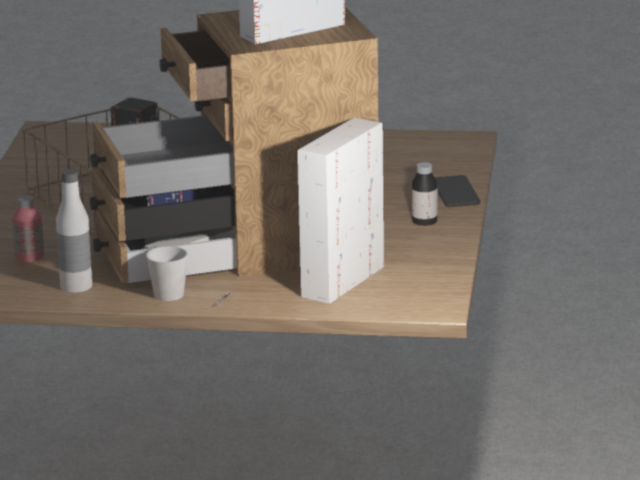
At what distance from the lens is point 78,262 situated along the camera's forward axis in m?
4.935

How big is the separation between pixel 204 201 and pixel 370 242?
0.322 m

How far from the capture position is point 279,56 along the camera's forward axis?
191.55 inches

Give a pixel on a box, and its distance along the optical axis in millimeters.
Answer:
[341, 209], 4855 millimeters

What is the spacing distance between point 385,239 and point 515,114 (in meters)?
2.598

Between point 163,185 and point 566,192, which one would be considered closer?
point 163,185

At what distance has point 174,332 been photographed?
634.7 centimetres

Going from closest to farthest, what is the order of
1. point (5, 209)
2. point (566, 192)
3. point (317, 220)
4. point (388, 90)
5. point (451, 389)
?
point (317, 220) → point (5, 209) → point (451, 389) → point (566, 192) → point (388, 90)

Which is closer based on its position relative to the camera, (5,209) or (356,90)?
(356,90)

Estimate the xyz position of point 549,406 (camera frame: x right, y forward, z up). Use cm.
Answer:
(51.6, 594.2, -37.5)

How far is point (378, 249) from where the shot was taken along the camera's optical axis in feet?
16.424

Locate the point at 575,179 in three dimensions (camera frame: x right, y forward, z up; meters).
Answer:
(0.698, 7.215, 0.165)

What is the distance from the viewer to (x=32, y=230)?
16.646 feet

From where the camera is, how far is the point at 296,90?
490.1 cm

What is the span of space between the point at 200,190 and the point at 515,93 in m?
2.923

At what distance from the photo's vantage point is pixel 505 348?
622.8 centimetres

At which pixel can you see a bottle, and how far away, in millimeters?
[73,237], 4914 millimeters

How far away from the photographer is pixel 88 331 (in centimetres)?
636.2

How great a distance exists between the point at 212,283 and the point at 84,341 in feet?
4.542
